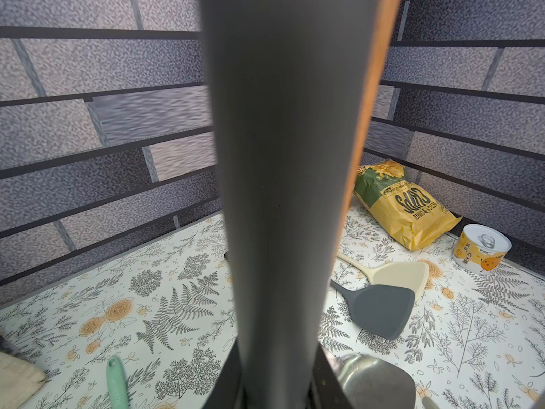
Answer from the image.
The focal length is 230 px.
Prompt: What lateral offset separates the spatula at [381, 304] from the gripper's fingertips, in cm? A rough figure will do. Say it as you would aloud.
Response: right: eighteen centimetres

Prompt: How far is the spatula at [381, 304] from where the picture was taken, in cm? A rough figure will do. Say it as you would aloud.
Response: thirty-seven centimetres

